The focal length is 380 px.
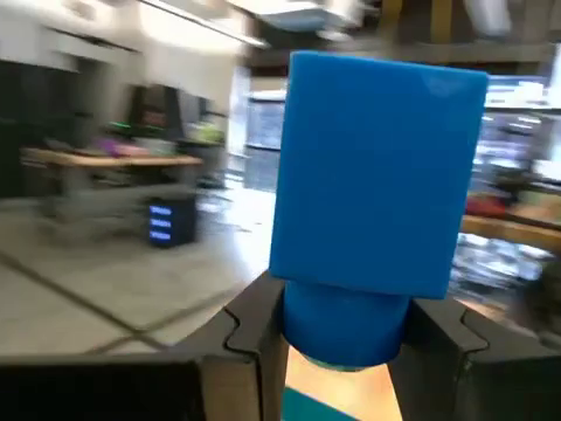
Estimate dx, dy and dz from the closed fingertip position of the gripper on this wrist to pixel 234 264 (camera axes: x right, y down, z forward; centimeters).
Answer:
(-42.4, 46.7, 331.0)

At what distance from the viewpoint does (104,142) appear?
3478mm

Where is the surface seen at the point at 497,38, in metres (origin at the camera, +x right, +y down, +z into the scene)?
(2.272, -1.807, 3.821)

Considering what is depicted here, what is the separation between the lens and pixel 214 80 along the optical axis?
5154 mm

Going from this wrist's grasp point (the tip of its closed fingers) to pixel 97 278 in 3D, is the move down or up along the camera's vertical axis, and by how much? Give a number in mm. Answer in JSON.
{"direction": "down", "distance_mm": 493}

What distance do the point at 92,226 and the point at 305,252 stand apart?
3957 mm

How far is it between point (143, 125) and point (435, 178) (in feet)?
14.613

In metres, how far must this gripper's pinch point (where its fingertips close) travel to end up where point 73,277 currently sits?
3.227

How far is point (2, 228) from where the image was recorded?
3890 mm

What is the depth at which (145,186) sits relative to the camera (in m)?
3.818

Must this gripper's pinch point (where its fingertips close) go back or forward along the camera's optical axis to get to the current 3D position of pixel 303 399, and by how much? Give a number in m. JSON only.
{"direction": "forward", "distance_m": 0.263}

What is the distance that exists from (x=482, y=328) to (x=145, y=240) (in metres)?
4.076

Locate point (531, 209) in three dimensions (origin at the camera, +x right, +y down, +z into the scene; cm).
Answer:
(119.0, -0.3, 171.8)

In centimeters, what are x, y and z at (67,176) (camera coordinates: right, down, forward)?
(-183.2, -29.7, 335.0)

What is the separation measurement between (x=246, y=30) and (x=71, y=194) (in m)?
2.999

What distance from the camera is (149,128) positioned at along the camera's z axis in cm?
416.9

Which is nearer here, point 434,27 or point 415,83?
point 415,83

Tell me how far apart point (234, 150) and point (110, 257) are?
8.529ft

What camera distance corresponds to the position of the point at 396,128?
6.2 cm

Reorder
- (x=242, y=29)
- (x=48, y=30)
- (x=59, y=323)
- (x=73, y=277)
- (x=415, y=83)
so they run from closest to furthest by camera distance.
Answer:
1. (x=415, y=83)
2. (x=59, y=323)
3. (x=73, y=277)
4. (x=48, y=30)
5. (x=242, y=29)

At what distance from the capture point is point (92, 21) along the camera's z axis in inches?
166.83

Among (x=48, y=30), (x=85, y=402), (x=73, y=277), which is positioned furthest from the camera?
(x=48, y=30)

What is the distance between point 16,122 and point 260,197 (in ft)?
9.864

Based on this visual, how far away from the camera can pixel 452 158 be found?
6.2 cm

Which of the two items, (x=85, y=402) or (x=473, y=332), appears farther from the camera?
(x=473, y=332)

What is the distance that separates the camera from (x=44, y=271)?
9.668 feet
